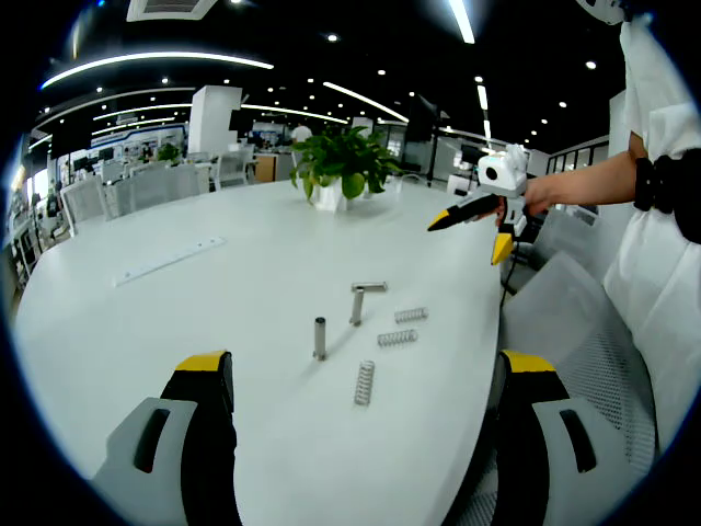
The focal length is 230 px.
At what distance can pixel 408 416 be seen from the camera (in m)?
0.191

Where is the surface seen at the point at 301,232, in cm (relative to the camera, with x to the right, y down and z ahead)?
(-15.1, -6.4, 58.0)

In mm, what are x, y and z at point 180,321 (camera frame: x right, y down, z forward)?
(-253, 89, 244)

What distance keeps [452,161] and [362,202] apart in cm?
553.1

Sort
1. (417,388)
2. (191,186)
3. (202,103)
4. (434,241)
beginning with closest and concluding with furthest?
(417,388) < (434,241) < (191,186) < (202,103)

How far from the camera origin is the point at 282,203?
82.6cm

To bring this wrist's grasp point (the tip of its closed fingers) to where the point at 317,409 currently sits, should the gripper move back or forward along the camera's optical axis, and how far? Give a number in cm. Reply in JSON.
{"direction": "forward", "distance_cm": 7.3}

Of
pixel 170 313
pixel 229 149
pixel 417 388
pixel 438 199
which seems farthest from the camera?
pixel 229 149

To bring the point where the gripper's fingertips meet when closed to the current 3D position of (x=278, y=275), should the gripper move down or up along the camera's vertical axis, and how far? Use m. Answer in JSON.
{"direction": "up", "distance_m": 0.027}

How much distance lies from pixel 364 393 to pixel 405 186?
1629 mm

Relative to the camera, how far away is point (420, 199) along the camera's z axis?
4.116 feet

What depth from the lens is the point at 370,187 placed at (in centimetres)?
79.5

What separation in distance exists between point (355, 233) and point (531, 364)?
0.567 meters

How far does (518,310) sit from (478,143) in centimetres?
642.7

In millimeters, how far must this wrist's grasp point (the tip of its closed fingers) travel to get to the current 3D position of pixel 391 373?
150

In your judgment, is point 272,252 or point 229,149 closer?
point 272,252

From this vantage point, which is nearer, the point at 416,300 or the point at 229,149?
the point at 416,300

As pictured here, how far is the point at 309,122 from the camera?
5325 millimetres

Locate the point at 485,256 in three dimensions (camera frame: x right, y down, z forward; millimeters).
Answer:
(367, -3, 615)

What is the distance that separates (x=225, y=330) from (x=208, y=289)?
10.5cm

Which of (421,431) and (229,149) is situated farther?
(229,149)

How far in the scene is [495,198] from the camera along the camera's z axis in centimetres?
34.1

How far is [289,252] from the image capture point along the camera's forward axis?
1.561 feet

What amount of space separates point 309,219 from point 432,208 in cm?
65.9

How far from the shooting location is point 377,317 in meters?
0.331

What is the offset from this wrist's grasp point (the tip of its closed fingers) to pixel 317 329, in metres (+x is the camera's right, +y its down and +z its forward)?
(-0.048, 0.014, 0.111)

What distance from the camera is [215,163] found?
2.383 meters
